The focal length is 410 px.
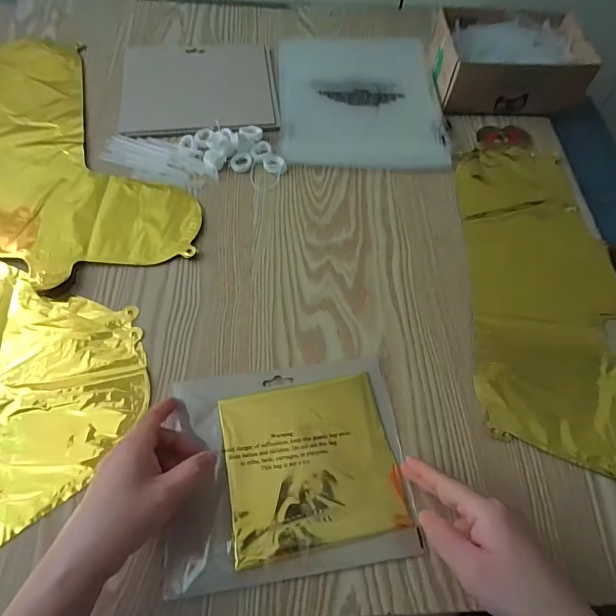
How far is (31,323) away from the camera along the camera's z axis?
1.296 feet

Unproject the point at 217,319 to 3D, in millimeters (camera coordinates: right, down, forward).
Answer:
(-90, 11, 410)

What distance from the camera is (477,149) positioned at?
53.3 cm

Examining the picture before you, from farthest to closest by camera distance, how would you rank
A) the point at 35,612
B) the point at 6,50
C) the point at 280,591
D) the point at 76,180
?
the point at 6,50
the point at 76,180
the point at 280,591
the point at 35,612

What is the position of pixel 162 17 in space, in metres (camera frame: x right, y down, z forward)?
(-0.225, -0.450, 0.638)

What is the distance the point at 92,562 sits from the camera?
0.805ft

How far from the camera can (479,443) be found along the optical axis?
1.199ft

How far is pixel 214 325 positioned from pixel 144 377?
3.15 inches

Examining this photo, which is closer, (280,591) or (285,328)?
(280,591)

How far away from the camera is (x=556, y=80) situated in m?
0.525

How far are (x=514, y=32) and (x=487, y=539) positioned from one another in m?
0.614

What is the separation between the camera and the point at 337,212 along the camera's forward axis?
48.0 centimetres

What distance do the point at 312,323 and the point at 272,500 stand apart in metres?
0.164

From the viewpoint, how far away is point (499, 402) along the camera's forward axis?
383 mm

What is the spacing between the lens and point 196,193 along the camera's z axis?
0.481 m

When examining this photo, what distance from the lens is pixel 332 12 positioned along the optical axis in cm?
67.7

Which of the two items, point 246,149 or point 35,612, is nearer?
point 35,612

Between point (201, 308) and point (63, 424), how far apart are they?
155 millimetres

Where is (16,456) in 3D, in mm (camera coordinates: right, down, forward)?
(-243, 124, 343)

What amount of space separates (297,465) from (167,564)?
0.397 ft

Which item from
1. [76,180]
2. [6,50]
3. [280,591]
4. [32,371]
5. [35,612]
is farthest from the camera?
[6,50]

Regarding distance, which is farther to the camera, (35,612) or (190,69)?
(190,69)

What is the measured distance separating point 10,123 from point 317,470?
0.558 metres
